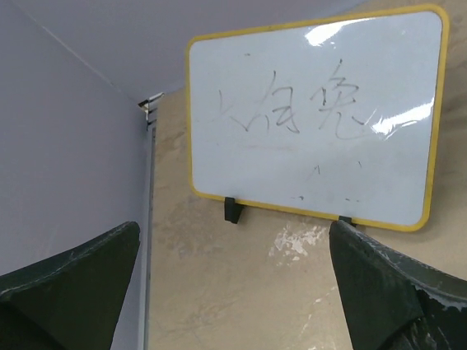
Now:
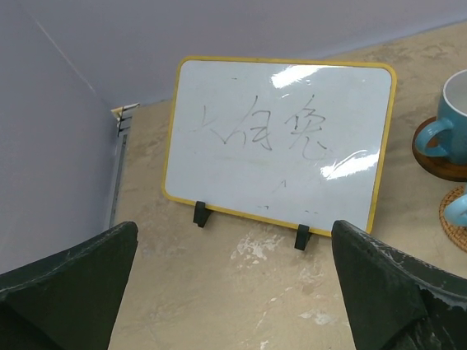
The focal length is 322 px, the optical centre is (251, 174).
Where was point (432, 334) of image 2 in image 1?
on the gripper
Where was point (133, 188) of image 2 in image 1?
[166, 185]
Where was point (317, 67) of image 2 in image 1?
[342, 25]
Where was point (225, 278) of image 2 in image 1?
[264, 278]
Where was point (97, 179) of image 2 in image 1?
[131, 179]
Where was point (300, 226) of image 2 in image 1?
[340, 217]
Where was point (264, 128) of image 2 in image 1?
[288, 108]
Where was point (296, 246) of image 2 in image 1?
hidden
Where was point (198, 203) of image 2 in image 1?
[226, 198]
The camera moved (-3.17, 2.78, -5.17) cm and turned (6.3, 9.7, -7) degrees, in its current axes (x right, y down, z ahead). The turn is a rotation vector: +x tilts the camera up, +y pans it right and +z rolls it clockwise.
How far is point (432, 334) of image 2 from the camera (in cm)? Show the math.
Match in image 1: it moves with the camera, so can't triangulate
Estimated depth ≈ 6.9 cm
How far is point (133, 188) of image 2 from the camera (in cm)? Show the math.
Match in image 1: (166, 185)
Lens distortion: small
Corrected for the turn = (166, 185) rotated by (-6.3, -9.7, 7) degrees = (100, 208)
Disparity in x = 100 − 133 = -33 px
Pixels from centre = 100 − 251 = -151 px
Depth = (focal length × move right − pixels from centre × move ahead) / disparity = (322 × (-3.17) − (-151) × (-5.17)) / (-33) = (-1020.74 − 780.67) / (-33) = -1801.41 / (-33) = 54.6 cm
